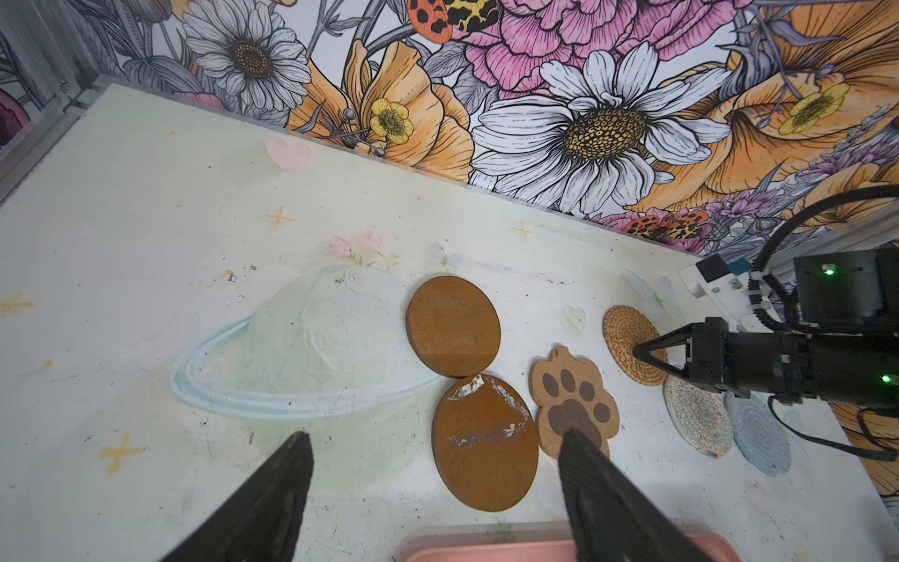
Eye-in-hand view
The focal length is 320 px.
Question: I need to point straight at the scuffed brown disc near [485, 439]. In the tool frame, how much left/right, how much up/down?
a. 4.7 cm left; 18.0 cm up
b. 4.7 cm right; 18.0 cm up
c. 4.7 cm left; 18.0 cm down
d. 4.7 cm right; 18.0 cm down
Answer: d

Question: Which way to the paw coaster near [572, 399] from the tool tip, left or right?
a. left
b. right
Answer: b

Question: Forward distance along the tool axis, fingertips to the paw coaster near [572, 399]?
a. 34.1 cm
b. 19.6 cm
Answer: b

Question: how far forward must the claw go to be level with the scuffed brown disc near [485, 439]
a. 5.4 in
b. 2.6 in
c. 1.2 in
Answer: a

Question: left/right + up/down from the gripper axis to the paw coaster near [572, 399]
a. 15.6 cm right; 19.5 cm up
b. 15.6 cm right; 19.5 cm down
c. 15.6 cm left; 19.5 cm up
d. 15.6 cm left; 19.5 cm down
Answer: b

